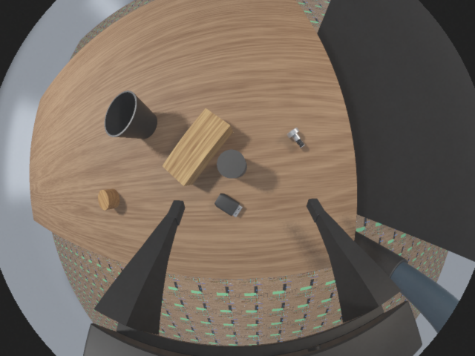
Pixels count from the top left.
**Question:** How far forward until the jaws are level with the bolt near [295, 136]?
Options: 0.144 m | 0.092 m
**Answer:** 0.144 m

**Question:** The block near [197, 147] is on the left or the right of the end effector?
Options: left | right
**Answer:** left

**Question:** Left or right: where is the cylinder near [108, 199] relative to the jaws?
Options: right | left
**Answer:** left

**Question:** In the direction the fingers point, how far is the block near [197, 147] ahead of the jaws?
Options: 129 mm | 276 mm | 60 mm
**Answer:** 129 mm

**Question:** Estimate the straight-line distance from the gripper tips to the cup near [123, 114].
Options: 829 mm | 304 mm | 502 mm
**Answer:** 304 mm

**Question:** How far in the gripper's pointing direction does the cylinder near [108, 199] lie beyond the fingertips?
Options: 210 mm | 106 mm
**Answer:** 106 mm

